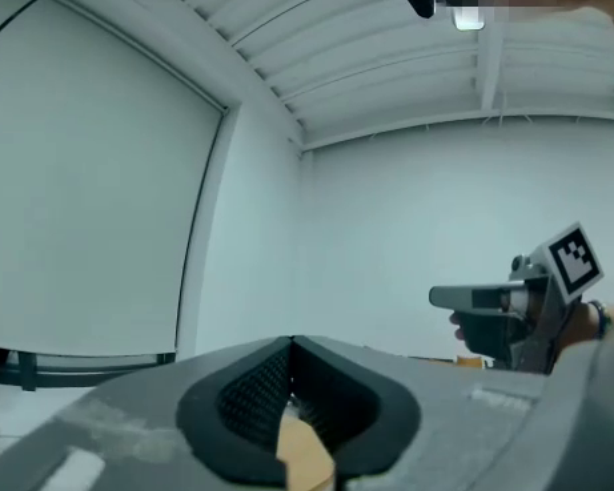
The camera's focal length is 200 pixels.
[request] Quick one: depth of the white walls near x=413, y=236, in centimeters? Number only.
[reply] 164.7
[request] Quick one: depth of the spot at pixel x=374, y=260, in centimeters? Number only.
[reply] 175.4
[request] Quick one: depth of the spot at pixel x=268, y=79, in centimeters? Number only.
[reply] 146.3
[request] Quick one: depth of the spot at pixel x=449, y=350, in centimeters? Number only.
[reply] 132.2
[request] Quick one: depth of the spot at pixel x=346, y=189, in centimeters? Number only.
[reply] 200.4
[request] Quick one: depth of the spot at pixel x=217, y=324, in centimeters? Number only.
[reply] 120.0
